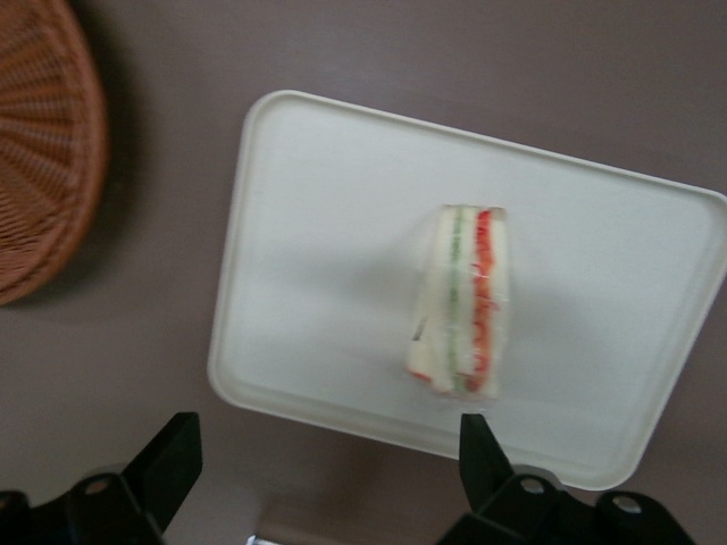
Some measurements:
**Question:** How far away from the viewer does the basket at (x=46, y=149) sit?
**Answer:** About 34.0 cm.

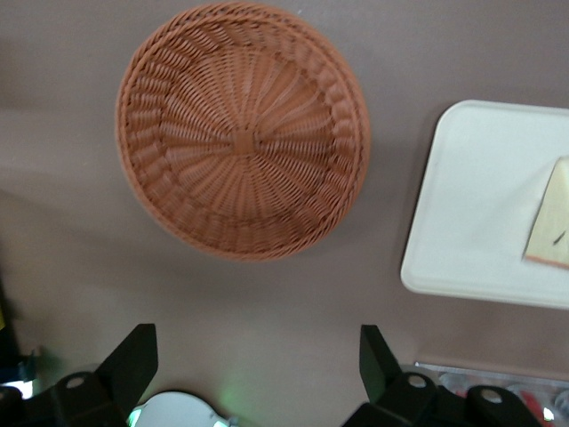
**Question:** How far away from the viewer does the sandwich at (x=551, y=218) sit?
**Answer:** About 45.0 cm.

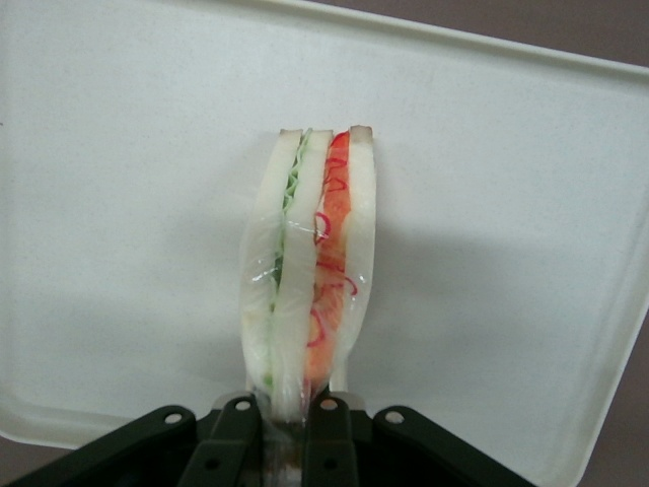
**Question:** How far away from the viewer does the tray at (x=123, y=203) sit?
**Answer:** About 21.6 cm.

